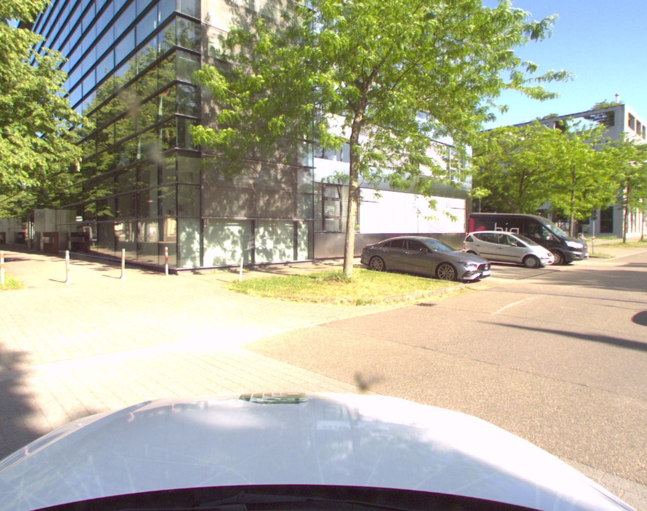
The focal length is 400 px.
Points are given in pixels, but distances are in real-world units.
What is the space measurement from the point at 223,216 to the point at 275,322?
7.20 meters

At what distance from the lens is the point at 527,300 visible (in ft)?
34.4

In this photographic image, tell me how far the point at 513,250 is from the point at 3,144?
20087 millimetres

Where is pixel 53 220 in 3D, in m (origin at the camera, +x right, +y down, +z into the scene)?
(-17.66, -2.27, 24.11)

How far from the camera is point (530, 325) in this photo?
25.6 feet

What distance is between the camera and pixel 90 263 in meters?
16.0

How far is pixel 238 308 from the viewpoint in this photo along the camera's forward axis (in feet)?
27.5

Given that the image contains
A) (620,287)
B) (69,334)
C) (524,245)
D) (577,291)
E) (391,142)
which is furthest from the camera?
(524,245)

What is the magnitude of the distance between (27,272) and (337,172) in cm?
1112

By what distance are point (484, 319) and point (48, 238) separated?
23.0 metres

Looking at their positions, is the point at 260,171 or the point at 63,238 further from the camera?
the point at 63,238

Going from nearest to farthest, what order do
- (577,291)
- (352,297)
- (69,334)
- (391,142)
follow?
(69,334), (352,297), (391,142), (577,291)

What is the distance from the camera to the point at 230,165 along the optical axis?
43.9ft

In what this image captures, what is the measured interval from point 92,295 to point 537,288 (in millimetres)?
12177

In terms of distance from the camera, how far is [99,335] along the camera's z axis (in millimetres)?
5896

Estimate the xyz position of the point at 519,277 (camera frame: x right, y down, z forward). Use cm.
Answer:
(689, 75, 1574)

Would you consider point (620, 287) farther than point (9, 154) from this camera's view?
Yes

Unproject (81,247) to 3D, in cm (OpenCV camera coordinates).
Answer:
(-1483, -48, 2290)

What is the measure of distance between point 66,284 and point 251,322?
6.26m

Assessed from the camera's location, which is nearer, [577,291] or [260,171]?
[577,291]

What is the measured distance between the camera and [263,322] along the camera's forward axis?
7488mm

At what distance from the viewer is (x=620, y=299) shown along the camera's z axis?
11.0 m

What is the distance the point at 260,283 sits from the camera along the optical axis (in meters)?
10.8
